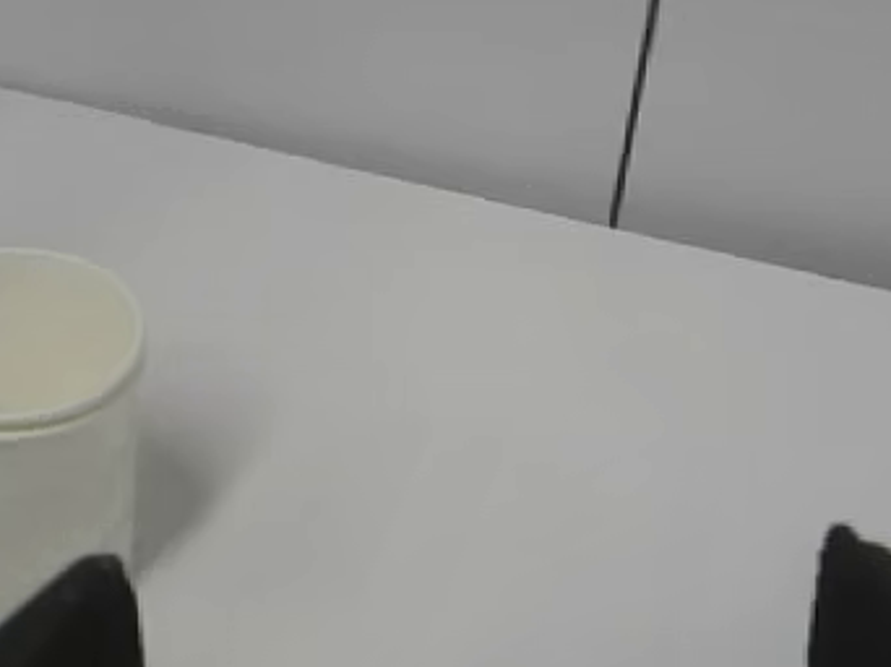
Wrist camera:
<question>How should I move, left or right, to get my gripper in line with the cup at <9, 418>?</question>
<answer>left</answer>
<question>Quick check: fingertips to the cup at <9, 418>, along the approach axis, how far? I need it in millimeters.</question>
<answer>approx. 166 millimetres</answer>
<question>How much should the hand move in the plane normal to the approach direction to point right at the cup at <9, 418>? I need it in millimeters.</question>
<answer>left: 105 millimetres, down: 62 millimetres</answer>
